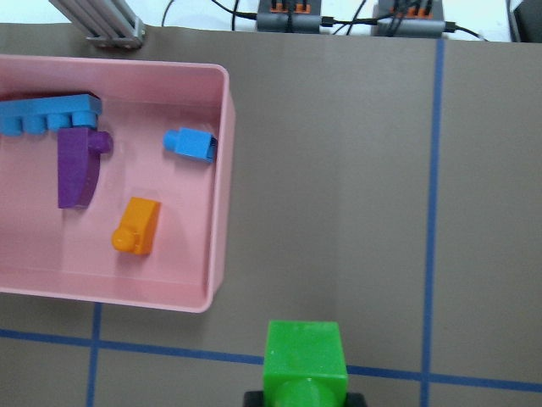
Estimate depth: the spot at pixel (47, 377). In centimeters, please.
I'd estimate 47.7 cm.
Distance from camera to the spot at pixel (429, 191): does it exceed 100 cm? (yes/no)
no
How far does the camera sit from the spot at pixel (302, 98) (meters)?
That's 0.485 m.
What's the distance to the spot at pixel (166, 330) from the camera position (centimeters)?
It's about 47.2 cm away.
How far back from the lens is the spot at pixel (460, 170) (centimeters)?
Approximately 46.4 cm.
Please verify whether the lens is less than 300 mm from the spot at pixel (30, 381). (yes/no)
no
